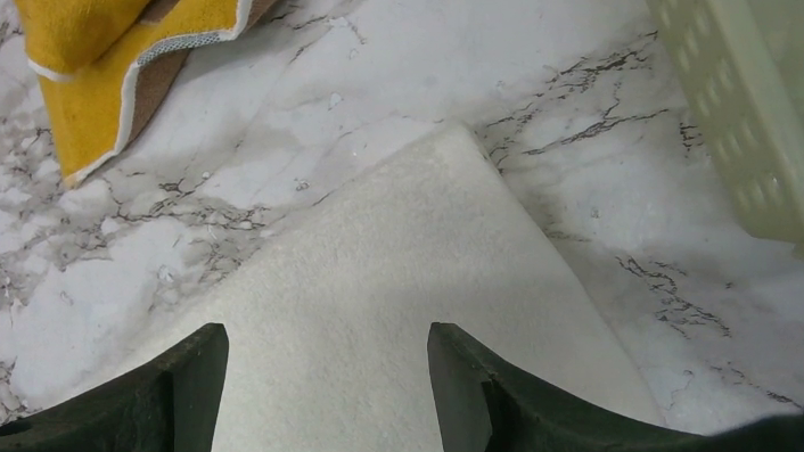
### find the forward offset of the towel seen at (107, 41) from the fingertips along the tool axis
17.6 centimeters.

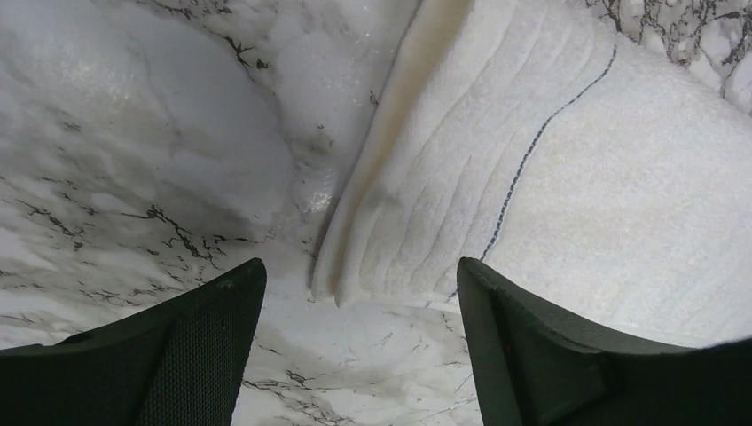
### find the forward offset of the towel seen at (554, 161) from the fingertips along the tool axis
5.4 centimeters.

